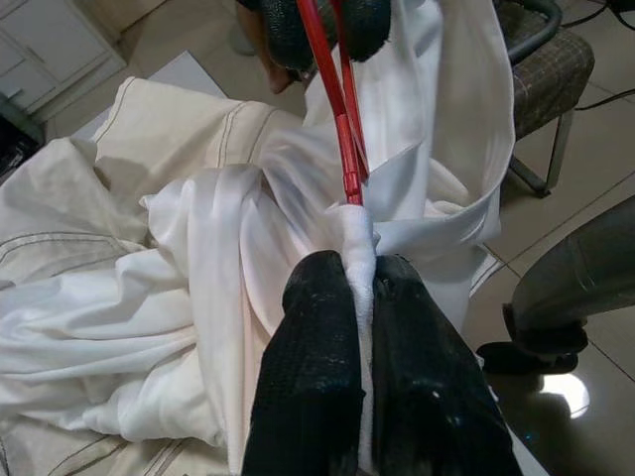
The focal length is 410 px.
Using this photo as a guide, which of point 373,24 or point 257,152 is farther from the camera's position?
point 257,152

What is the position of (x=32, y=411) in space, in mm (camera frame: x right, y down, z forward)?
(-171, 103, 235)

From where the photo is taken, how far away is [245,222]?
0.524ft

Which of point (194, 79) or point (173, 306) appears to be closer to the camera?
point (173, 306)

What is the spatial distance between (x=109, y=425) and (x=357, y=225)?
0.674ft

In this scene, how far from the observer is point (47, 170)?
1.007 ft

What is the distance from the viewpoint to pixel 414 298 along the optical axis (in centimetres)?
7.4

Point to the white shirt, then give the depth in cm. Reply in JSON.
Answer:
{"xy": [359, 258], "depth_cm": 8.3}

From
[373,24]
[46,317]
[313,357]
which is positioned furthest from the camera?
[46,317]

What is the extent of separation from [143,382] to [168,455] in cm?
6.0

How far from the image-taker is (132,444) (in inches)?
9.54

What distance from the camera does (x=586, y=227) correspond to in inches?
15.97

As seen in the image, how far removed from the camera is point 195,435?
20.0 centimetres

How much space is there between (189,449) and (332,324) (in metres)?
0.213

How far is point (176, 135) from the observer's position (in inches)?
16.73

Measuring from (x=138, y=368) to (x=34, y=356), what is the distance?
49 millimetres

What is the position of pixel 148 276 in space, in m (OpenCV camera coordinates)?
(-0.089, 0.020, 0.205)

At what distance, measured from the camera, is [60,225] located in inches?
11.90
